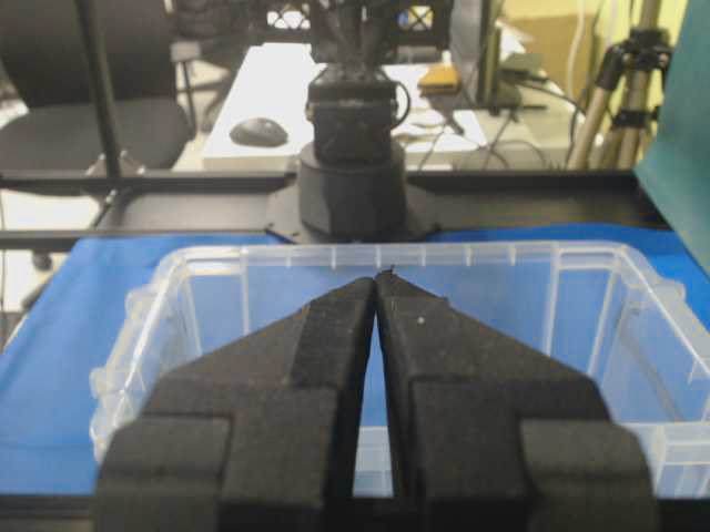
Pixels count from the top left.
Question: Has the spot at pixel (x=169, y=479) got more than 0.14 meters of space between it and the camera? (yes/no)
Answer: no

